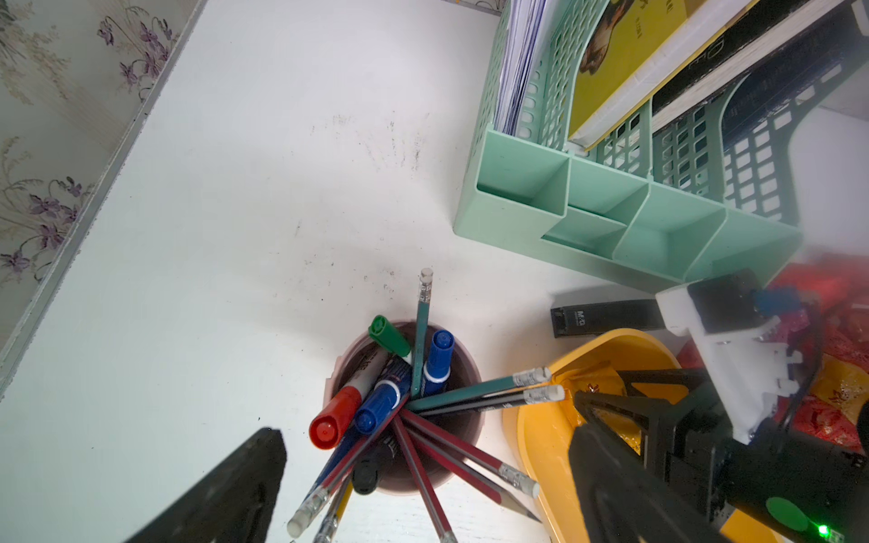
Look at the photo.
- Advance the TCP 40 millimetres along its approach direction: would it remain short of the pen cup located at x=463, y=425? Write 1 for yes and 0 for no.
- 1
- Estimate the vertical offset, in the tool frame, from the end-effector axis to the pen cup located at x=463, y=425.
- down by 84 millimetres
